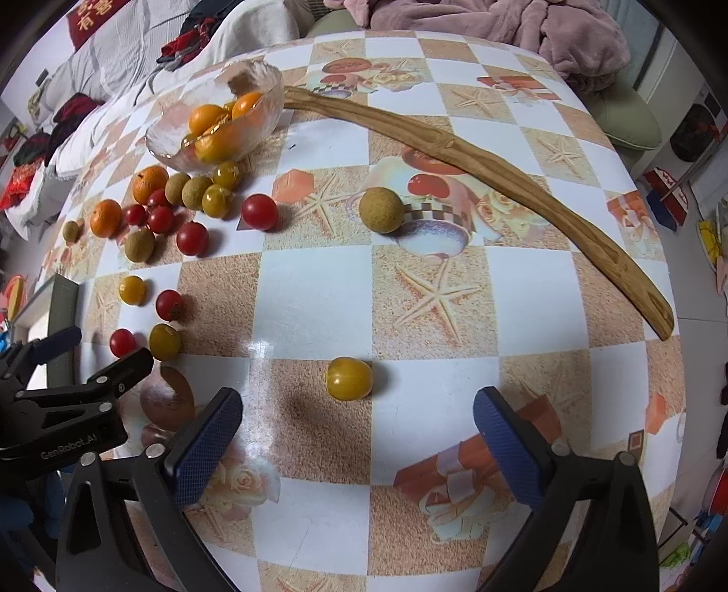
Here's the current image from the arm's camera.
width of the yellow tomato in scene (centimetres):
2.2
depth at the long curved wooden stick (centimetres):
15.5
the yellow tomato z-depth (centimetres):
11.9
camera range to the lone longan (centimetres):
14.0
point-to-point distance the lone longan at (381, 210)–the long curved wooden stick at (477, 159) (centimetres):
8.5
